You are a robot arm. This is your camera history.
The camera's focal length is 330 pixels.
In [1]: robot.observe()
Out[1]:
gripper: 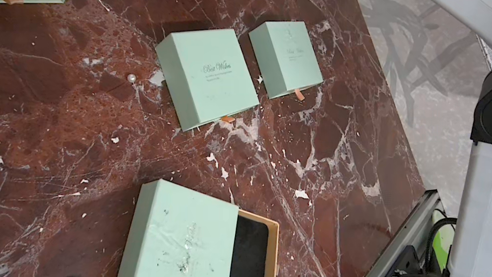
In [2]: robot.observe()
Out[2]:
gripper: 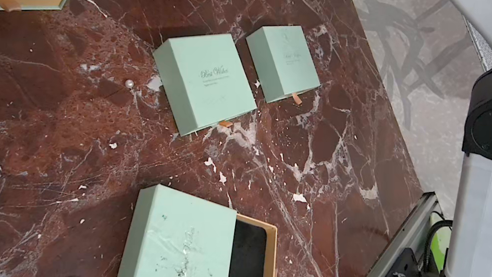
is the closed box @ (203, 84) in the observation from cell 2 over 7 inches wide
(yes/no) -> No.
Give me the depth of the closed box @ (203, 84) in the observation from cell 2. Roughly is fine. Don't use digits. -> Fourteen inches.
